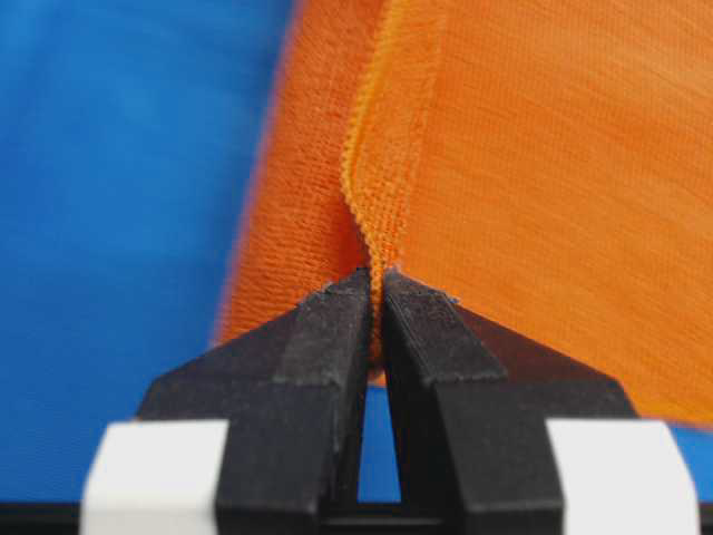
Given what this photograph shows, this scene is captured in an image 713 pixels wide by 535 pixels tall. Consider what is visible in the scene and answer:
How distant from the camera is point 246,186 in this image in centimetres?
21.1

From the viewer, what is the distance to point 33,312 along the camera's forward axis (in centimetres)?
20.1

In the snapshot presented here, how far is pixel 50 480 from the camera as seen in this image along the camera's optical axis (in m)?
0.189

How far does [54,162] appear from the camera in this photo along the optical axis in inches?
8.36

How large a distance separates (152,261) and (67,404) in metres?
0.046

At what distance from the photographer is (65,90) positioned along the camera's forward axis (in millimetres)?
218

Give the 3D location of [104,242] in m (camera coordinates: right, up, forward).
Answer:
(-0.070, 0.006, 0.207)

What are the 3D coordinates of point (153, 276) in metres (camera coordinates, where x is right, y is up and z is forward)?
(-0.055, -0.004, 0.204)

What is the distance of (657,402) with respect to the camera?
0.625 feet

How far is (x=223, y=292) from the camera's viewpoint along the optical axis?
20.3 centimetres

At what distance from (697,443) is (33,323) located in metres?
0.186

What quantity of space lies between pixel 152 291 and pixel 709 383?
0.157 meters

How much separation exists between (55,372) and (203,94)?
0.306 ft

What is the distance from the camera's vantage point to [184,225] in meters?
0.208

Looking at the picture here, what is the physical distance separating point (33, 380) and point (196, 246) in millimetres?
58

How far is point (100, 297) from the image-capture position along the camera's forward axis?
203 mm

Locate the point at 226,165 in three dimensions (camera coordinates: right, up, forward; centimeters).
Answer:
(-3.5, 2.9, 21.3)
